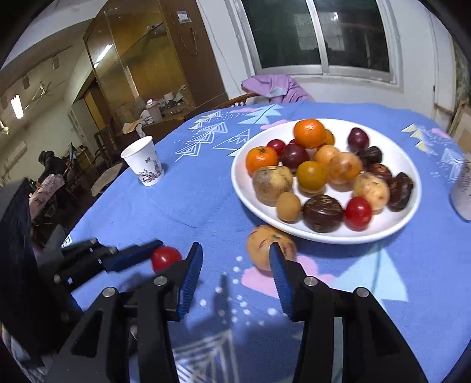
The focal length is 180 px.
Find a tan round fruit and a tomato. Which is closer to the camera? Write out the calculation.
Tan round fruit: at (288, 204), depth ≈ 16.8 cm
Tomato: at (358, 211), depth ≈ 14.0 cm
Depths: 14.0 < 16.8
Closer: tomato
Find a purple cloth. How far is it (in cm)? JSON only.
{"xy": [278, 88], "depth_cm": 87.8}
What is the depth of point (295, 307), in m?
0.067
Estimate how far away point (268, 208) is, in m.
0.197
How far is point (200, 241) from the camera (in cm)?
20.9
